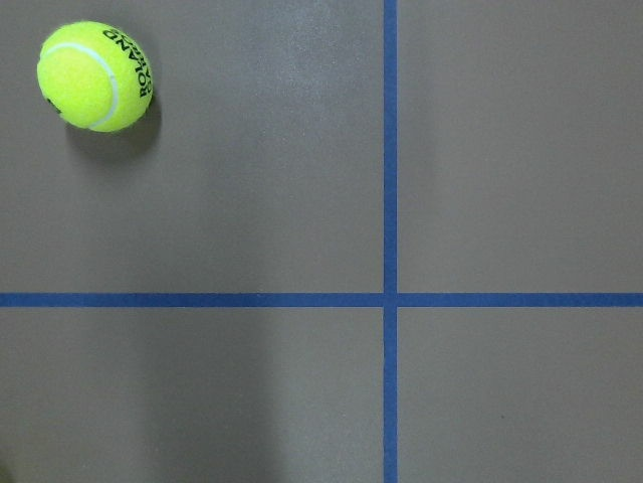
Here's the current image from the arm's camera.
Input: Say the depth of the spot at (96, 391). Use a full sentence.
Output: The camera's distance to the spot at (96, 391) comes out to 33.0cm.
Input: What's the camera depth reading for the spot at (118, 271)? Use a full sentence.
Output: Seen from the camera, the spot at (118, 271) lies at a depth of 33.4cm.
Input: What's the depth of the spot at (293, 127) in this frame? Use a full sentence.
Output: The picture puts the spot at (293, 127) at a depth of 34.3cm.
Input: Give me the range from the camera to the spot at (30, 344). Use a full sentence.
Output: Measured from the camera, the spot at (30, 344) is 33.0cm away.
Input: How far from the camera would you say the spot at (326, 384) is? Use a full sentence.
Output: The spot at (326, 384) has a depth from the camera of 33.5cm.
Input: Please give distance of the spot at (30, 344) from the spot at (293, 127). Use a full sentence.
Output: The direct distance between the spot at (30, 344) and the spot at (293, 127) works out to 24.5cm.
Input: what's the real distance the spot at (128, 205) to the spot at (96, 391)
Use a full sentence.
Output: The spot at (96, 391) lies at a distance from the spot at (128, 205) of about 13.5cm.
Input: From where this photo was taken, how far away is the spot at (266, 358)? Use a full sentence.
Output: The spot at (266, 358) is at a depth of 33.5cm.
